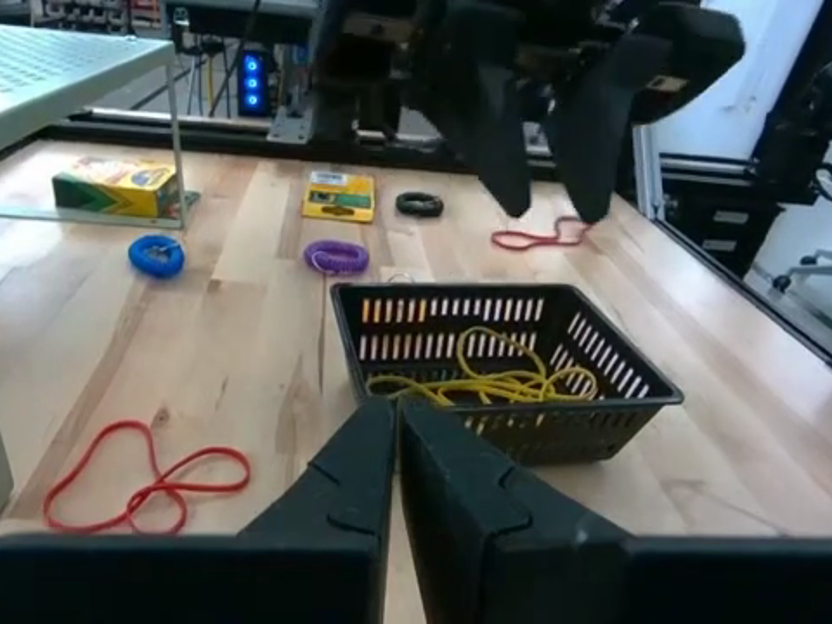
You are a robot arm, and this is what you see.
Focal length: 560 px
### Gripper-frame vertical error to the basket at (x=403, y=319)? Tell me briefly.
Move 2.5 inches down.

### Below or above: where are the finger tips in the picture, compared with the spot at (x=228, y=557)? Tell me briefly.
The finger tips appear above the spot at (x=228, y=557) in the picture.

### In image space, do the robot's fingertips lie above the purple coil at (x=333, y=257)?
No.

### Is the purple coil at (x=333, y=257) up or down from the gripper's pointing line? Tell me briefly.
It's down.

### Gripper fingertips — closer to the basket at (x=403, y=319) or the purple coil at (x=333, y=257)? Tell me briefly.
It would be the basket.

